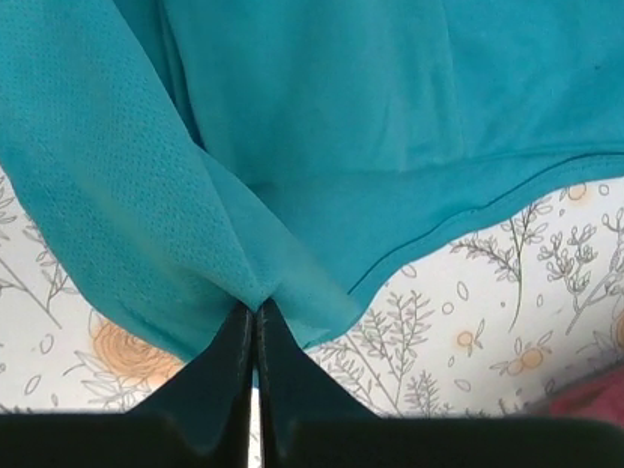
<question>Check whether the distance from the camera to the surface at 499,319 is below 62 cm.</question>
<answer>Yes</answer>
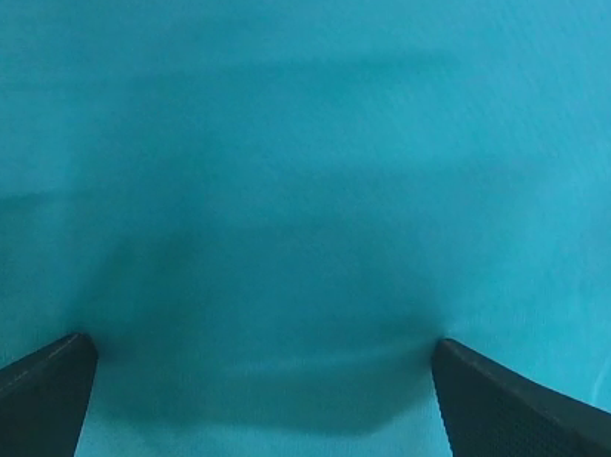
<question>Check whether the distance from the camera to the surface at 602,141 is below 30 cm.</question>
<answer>Yes</answer>
